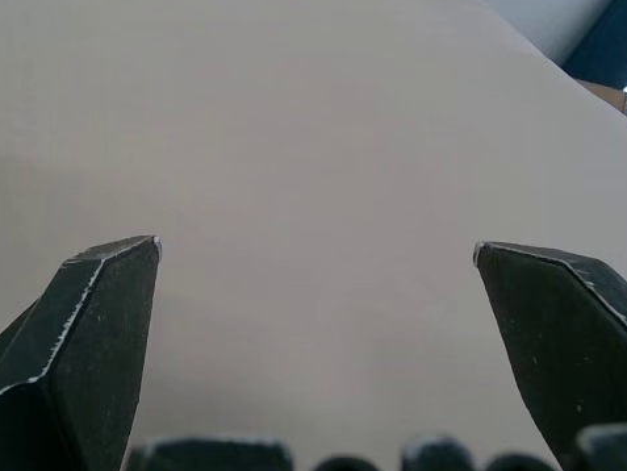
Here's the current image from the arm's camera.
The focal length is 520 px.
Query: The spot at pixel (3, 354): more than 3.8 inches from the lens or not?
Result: No.
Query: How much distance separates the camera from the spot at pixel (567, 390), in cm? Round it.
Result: Estimated at 8 centimeters.
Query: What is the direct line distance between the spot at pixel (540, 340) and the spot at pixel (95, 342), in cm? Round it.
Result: I get 7 centimeters.
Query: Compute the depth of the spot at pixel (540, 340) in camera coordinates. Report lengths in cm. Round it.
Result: It's roughly 8 centimeters from the lens.
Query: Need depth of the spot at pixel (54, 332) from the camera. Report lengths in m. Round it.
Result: I'd estimate 0.06 meters.
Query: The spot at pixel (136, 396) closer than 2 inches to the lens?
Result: No.
